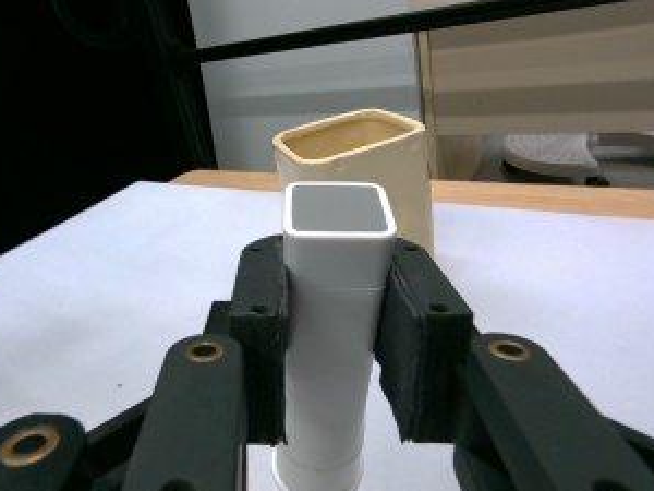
How far into the scene is the white tube at pixel 334,310, counting from the camera?
[1] 2.6 inches
[2] 3.7 inches
[3] 1.8 inches
[4] 5.1 inches
2
Which would the camera see as farther away: the spot at 75,304 or the spot at 587,289?
[1] the spot at 75,304
[2] the spot at 587,289
1
At what distance from the camera does the spot at 219,265 appear?
[1] 15.9 inches
[2] 8.7 inches
[3] 2.6 inches
[4] 4.7 inches
1
The cup at pixel 356,164 — depth?
[1] 6.1 inches
[2] 10.4 inches
2
